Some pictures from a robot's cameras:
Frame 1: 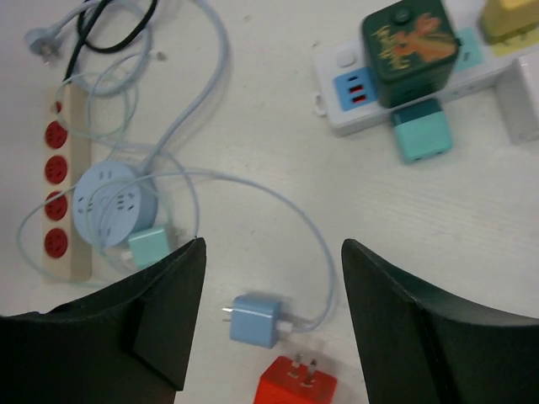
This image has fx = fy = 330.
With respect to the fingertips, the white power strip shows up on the right side of the frame.
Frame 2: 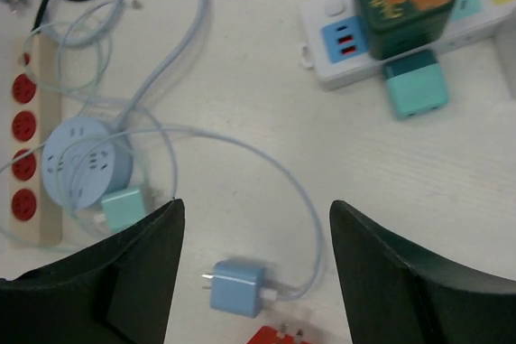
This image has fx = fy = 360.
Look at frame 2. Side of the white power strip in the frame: right.
